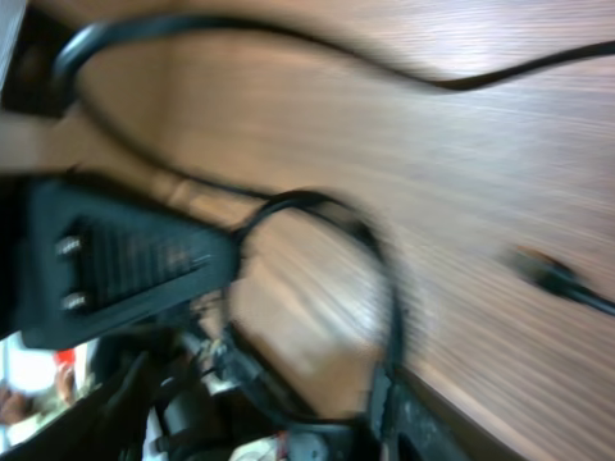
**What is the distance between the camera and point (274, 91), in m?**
0.51 m

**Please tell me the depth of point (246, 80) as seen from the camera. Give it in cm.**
56 cm

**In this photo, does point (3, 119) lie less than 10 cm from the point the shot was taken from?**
No

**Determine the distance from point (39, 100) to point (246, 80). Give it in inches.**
17 in

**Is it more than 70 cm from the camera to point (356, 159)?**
No

